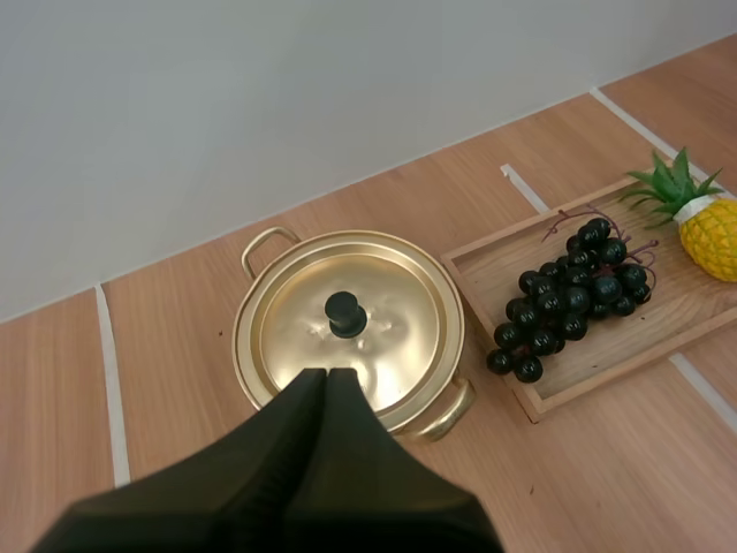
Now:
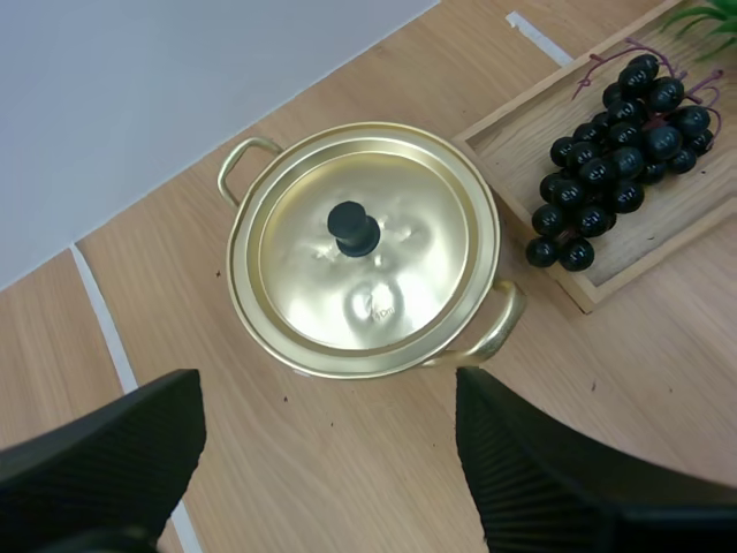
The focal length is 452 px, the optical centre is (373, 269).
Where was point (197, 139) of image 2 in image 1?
[229, 217]
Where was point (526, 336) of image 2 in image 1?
[479, 435]
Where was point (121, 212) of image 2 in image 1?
[148, 265]
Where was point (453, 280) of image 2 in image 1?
[420, 371]
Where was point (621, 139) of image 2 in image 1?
[574, 280]
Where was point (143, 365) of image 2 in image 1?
[134, 403]
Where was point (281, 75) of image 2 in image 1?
[310, 179]
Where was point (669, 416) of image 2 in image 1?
[595, 529]
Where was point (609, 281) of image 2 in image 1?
[554, 396]
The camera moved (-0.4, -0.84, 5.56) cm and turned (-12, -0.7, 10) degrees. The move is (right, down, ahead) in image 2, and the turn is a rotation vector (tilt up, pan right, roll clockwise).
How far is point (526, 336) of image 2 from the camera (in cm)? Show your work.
Match in image 1: (479, 435)
Lens distortion: small
Corrected for the turn = (479, 435) rotated by (12, 0.7, -10) degrees = (498, 315)
Parallax in x = 498 - 526 = -28 px
Pixels from centre = 498 - 373 = 125 px
Depth = (focal length × move right - pixels from centre × move ahead) / parallax = (452 × (-0.4) - 125 × 5.56) / (-28) = (-180.8 - 695) / (-28) = -875.8 / (-28) = 31.3 cm
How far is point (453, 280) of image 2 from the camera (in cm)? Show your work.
Match in image 1: (420, 371)
Lens distortion: small
Corrected for the turn = (420, 371) rotated by (12, 0.7, -10) degrees = (433, 265)
Parallax in x = 433 - 453 = -20 px
Pixels from centre = 433 - 373 = 60 px
Depth = (focal length × move right - pixels from centre × move ahead) / parallax = (452 × (-0.4) - 60 × 5.56) / (-20) = (-180.8 - 333.6) / (-20) = -514.4 / (-20) = 25.7 cm
